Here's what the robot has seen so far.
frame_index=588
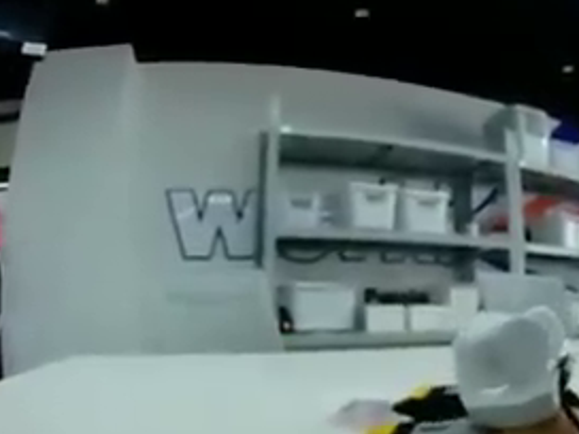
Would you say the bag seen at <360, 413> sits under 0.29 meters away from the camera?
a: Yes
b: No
b
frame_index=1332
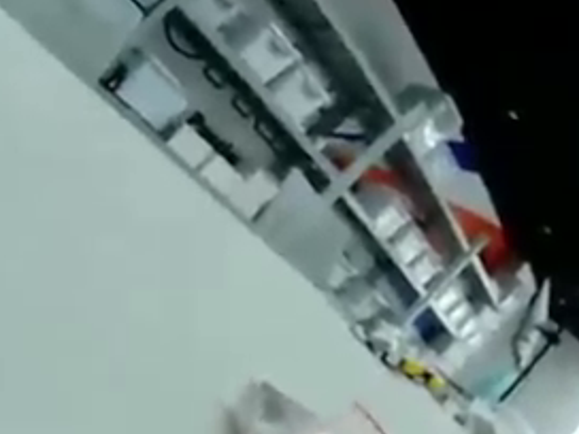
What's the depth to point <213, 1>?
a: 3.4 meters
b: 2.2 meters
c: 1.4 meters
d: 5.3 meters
b
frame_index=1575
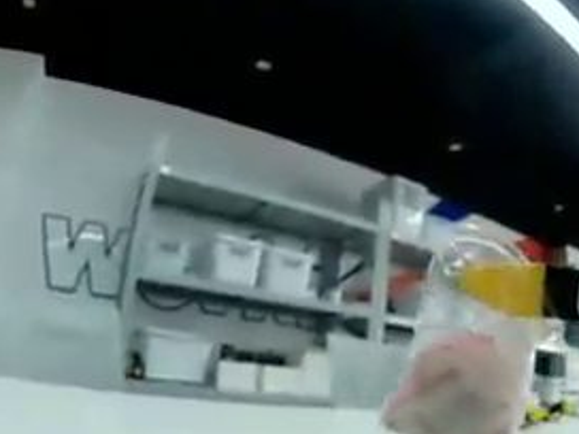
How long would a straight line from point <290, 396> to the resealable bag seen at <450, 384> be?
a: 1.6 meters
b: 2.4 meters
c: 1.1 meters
b
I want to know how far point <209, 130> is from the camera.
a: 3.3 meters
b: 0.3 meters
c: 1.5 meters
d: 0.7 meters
a
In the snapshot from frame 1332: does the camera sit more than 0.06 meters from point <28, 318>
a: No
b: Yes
b
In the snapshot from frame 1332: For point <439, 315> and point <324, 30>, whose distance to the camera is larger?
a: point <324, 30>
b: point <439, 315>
b
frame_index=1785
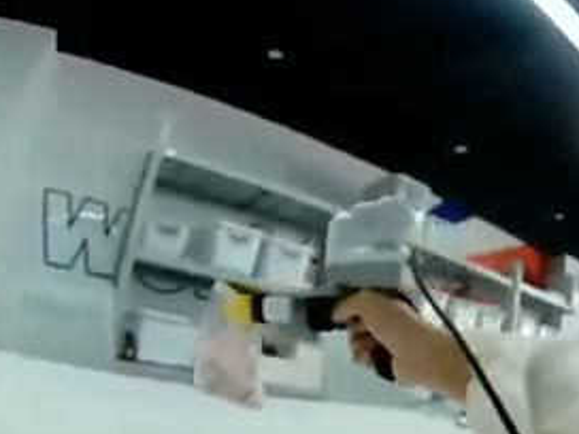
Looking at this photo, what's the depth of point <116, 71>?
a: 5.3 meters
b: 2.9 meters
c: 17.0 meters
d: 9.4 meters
b
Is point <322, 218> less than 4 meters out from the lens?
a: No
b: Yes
b
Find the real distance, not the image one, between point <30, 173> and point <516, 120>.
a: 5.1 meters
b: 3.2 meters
b
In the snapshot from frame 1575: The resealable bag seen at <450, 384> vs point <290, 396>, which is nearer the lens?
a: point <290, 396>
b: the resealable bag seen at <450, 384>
b
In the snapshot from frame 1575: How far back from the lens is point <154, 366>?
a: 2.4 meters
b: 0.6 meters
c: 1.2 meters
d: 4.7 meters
a
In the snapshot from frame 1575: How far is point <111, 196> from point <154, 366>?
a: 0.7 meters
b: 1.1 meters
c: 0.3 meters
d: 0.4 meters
b
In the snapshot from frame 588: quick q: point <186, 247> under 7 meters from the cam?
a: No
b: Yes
b
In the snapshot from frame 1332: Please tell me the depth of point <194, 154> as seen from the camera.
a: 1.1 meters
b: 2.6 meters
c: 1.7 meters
b
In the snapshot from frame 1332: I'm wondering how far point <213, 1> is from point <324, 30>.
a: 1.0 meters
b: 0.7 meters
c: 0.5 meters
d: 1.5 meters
b
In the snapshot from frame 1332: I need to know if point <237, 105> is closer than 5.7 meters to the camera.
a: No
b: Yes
b
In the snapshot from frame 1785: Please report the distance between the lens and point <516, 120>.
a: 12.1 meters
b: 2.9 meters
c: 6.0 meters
b
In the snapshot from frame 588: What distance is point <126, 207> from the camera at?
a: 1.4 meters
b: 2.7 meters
b
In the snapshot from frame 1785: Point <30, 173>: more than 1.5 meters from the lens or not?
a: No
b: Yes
b
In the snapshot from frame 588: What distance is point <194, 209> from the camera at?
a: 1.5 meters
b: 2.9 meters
b
